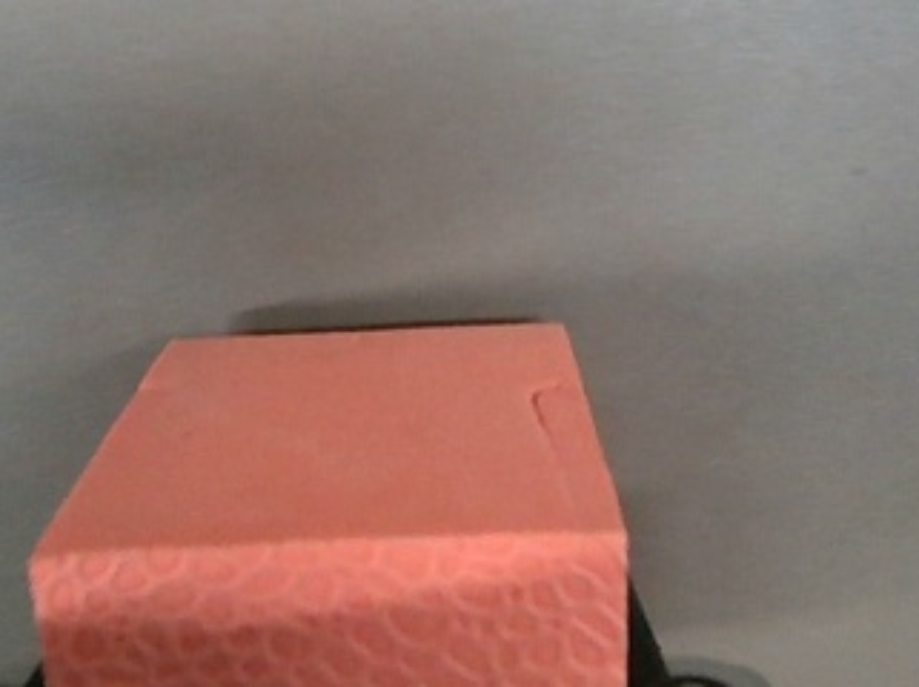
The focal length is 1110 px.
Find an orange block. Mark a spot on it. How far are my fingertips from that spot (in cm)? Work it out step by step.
Where the fingertips would meet: pixel (369, 591), depth ≈ 16.4 cm
Orange block: pixel (330, 571), depth ≈ 10.7 cm
Ahead = object depth − fingertip depth = 10.7 − 16.4 = -5.7 cm
Right of the fingertips ≈ 0.0 cm
Down from the fingertips ≈ -2.3 cm
Distance = √(ahead² + right² + down²) = √((-5.7)² + 0.0² + (-2.3)²) = 6.1 cm
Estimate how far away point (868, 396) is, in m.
0.176
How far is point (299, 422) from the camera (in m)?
0.134
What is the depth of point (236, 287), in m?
0.174
